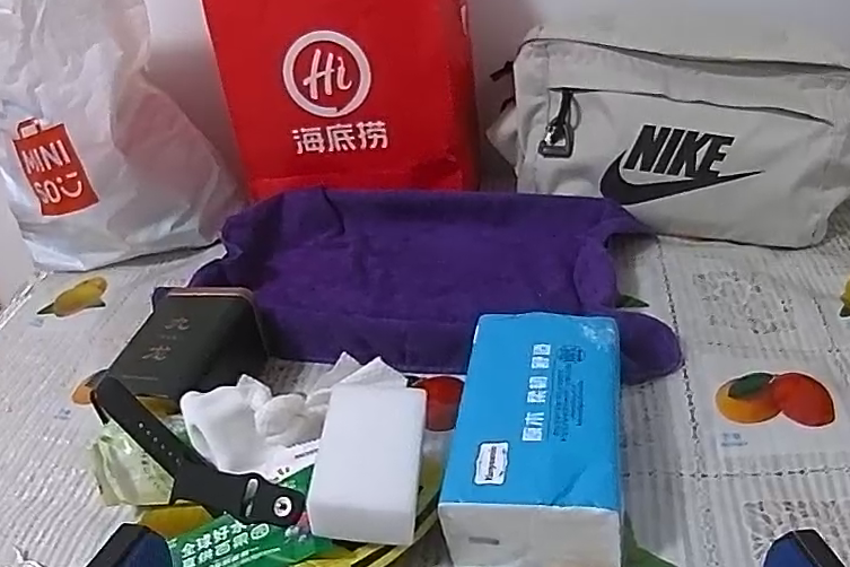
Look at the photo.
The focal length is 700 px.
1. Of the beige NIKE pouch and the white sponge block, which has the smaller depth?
white sponge block
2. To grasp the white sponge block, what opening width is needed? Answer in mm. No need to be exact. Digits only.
52
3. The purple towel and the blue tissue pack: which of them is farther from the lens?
purple towel
